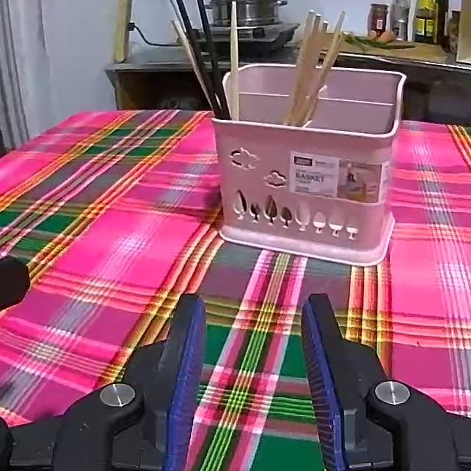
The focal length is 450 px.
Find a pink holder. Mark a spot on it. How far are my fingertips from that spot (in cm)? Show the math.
Where the fingertips would meet: at (253, 319), depth: about 12.9 cm
Pink holder: at (308, 191), depth: about 34.5 cm
Forward = object depth - fingertip depth = 34.5 - 12.9 = 21.6 cm
Right of the fingertips: about 4.4 cm
Down from the fingertips: about -4.0 cm
Total distance = sqrt(forward^2 + right^2 + down^2) = sqrt(21.6^2 + 4.4^2 + (-4.0)^2) = 22.4 cm
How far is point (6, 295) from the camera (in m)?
0.146
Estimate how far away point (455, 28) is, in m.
1.377
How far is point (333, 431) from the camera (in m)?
0.071
